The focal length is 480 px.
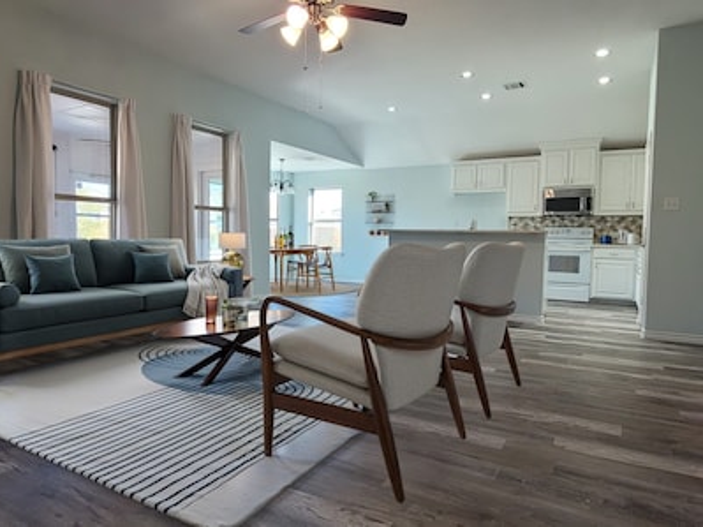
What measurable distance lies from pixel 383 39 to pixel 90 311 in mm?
3474

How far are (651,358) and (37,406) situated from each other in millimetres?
4141

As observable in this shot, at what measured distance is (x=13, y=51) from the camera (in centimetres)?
407

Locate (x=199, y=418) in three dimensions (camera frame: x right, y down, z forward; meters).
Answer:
(-0.76, 0.78, 2.44)

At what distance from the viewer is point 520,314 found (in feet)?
17.3

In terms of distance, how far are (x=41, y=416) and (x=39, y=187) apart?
8.35 ft

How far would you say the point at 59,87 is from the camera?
4.50 metres

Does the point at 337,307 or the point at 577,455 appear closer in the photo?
the point at 577,455

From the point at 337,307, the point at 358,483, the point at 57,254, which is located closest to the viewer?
the point at 358,483

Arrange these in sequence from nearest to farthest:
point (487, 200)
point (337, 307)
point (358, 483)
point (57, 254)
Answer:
point (358, 483) < point (57, 254) < point (337, 307) < point (487, 200)

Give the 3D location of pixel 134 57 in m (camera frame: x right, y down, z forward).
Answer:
(-2.25, -2.15, 5.06)

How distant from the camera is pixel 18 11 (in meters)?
4.08

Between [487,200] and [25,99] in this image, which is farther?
[487,200]

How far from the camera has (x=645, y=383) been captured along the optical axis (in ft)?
9.99

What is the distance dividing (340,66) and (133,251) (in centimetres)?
297

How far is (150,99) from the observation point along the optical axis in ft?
17.3

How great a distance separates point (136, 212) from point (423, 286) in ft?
13.7

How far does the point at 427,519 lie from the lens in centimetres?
158

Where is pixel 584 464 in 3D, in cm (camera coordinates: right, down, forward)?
(96, 83, 195)

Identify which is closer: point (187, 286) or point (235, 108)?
point (187, 286)

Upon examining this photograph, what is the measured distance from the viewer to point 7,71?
4052 millimetres

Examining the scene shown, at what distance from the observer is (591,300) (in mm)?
7090

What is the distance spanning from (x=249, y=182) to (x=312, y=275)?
10.4ft
